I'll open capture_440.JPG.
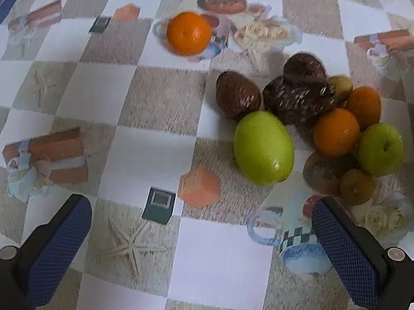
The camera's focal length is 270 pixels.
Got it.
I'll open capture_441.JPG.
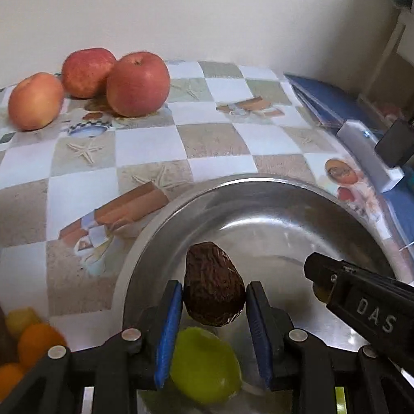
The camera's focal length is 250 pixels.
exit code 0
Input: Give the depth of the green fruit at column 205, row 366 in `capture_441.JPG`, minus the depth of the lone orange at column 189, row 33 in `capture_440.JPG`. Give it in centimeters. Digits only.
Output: -9.2
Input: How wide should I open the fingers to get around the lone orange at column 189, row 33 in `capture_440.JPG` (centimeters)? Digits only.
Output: 4.0
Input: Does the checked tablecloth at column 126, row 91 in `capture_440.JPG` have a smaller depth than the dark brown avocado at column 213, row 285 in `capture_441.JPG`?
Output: no
